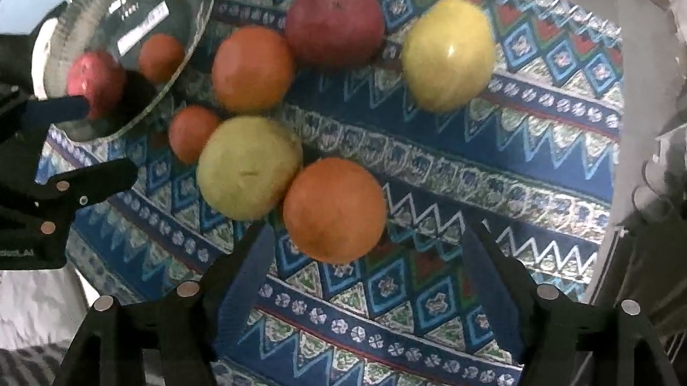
Prompt: If someone pokes the left side of the yellow-green fruit at pixel 447,57 from the camera's perspective, does it slide farther or closer with respect to the big orange at pixel 333,212?
Response: Farther

Prompt: Loading items starting from the right side of the image, is the yellow-green fruit at pixel 447,57 loaded before or after the big orange at pixel 333,212?
Response: Before

Prompt: If you swept your eyes down from the top edge of the picture, which of the yellow-green fruit at pixel 447,57 or the big orange at pixel 333,212 would you come to first?
Response: The yellow-green fruit

